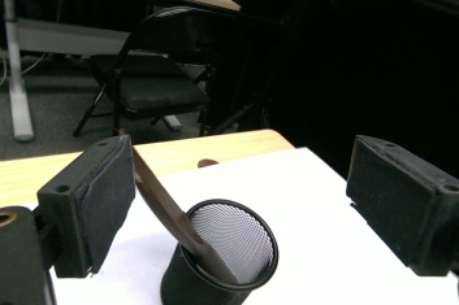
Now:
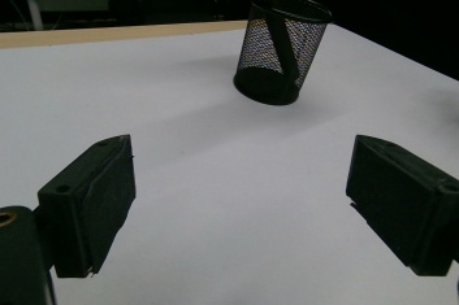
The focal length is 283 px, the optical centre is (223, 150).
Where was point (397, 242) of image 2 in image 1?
on the gripper
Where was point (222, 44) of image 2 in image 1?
hidden
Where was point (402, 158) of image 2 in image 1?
on the gripper
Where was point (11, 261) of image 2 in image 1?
on the gripper
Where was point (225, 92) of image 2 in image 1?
out of view
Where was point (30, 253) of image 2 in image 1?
on the gripper
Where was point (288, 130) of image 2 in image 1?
out of view
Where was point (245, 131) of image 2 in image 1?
out of view
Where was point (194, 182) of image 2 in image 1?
out of view
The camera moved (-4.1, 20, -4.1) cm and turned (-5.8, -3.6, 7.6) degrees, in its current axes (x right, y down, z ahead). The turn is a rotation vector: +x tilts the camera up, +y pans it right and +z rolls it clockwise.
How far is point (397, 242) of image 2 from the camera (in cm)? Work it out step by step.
Same point in image 1: it moves with the camera, so can't triangulate
Estimated depth ≈ 8.1 cm
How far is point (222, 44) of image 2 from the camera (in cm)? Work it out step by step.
Same point in image 1: hidden, so can't triangulate
Estimated depth ≈ 43.6 cm
